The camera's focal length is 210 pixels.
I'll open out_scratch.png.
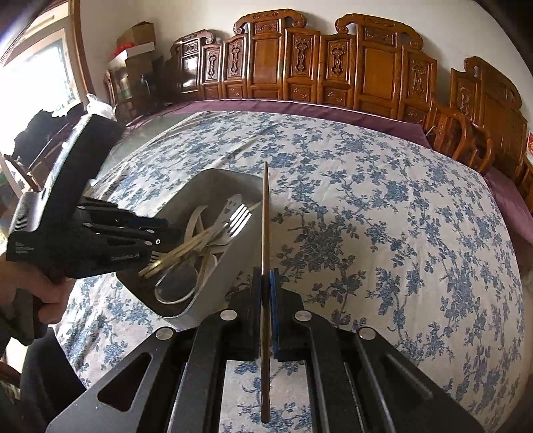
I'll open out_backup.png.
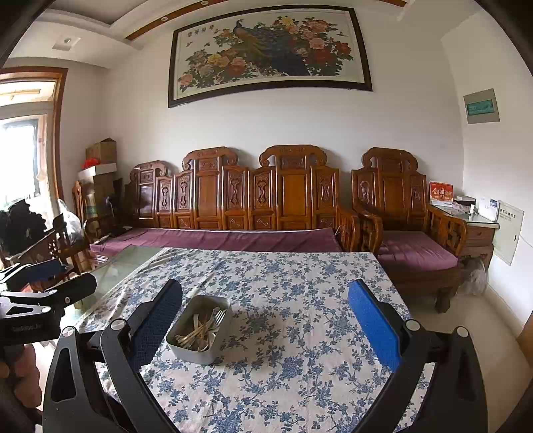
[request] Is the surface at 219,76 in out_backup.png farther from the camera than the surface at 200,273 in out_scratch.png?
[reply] Yes.
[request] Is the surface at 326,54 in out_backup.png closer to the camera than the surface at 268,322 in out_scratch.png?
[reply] No.
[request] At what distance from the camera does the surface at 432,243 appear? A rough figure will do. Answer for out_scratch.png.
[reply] 23 cm.
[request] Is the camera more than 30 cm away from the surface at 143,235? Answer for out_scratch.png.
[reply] No.
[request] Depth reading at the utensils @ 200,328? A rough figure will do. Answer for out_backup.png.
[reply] 47 cm.
